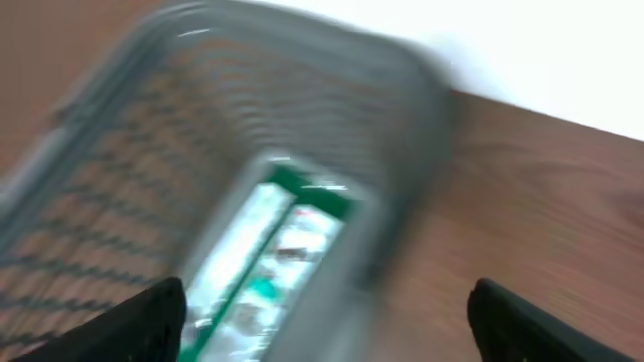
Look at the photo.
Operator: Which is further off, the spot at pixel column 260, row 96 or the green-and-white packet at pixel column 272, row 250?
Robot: green-and-white packet at pixel column 272, row 250
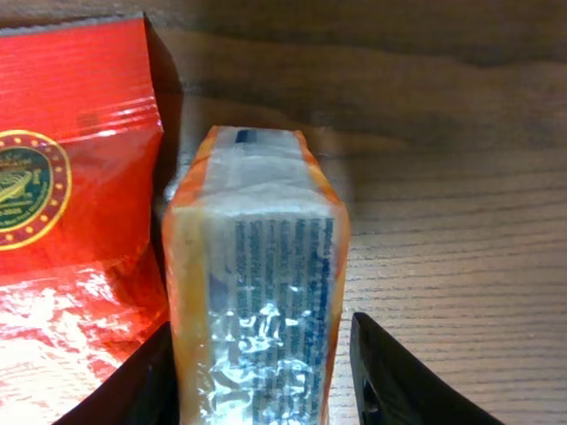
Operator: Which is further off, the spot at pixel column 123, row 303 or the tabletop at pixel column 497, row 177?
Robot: tabletop at pixel column 497, row 177
